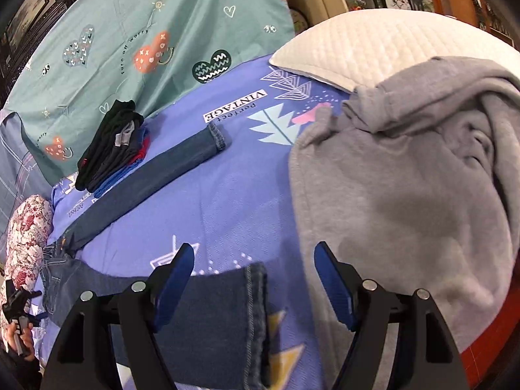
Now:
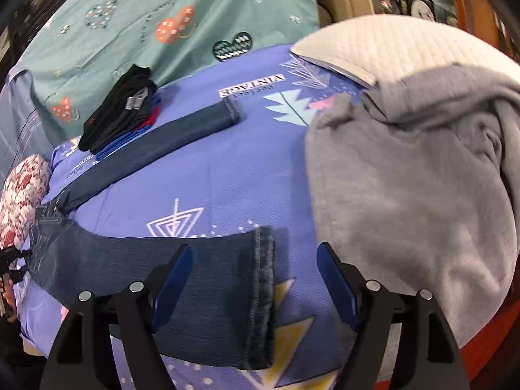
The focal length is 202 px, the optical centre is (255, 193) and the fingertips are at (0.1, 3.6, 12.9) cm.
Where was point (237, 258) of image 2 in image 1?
[232, 294]
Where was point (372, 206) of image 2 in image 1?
[359, 228]
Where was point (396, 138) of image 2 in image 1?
[382, 146]
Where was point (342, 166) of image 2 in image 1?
[327, 189]
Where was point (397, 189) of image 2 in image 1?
[385, 205]
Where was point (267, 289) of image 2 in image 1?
[260, 324]
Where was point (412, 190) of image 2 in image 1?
[400, 204]
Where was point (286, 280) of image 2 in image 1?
[279, 310]
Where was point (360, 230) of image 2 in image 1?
[348, 256]
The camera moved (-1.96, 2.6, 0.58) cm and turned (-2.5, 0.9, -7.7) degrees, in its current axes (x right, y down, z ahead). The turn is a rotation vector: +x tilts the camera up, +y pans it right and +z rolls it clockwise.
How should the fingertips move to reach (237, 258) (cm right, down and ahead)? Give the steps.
In image 1: (232, 294)
Lens distortion: too large to triangulate
Estimated depth ≈ 16.1 cm
Right of the camera ≈ -1.5 cm
Down from the camera ≈ 5.4 cm
Offset = (right, down, depth) - fingertips = (-1.5, 5.4, 16.1) - (0.1, 3.6, 12.9) = (-1.6, 1.8, 3.2) cm
Between the fingers? no
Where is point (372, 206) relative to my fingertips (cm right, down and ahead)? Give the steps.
In image 1: (359, 228)
Lens distortion: too large to triangulate
Estimated depth ≈ 15.9 cm
Right of the camera ≈ 10.5 cm
Down from the camera ≈ 1.1 cm
Offset = (right, down, depth) - fingertips = (10.5, 1.1, 15.9) - (0.1, 3.6, 12.9) = (10.4, -2.5, 3.0) cm
Between the fingers? no
